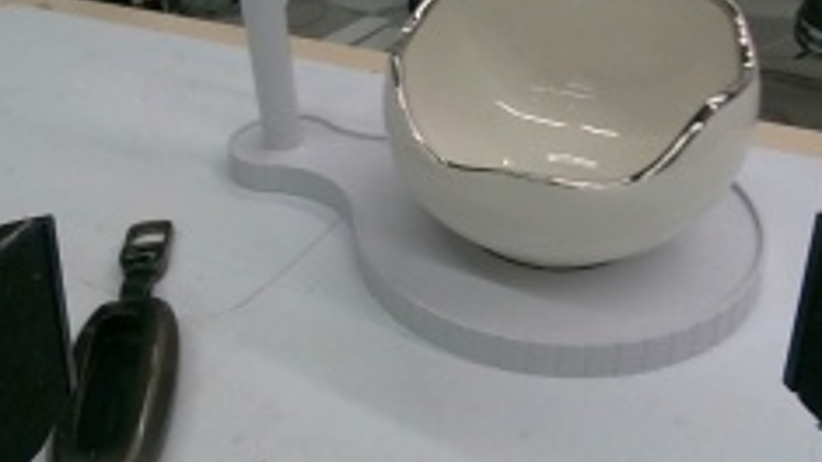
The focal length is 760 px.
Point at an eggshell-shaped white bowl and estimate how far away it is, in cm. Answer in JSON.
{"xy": [571, 103], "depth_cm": 33.5}
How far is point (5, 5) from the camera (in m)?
0.728
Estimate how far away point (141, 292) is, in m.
0.303
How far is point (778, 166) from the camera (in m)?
0.372
